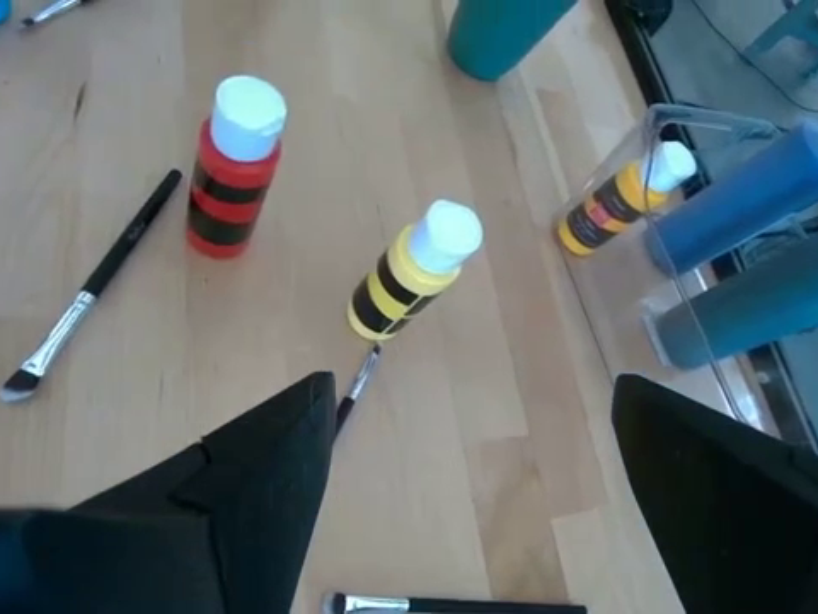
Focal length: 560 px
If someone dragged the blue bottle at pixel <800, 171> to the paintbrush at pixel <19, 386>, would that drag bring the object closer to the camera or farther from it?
Closer.
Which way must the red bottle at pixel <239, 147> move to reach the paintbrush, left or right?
Left.
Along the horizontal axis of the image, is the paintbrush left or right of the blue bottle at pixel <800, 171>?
Left.
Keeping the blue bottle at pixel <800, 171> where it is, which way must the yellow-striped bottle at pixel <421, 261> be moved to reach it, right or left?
Right.
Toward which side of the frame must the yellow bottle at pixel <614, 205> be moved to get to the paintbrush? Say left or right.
Left.
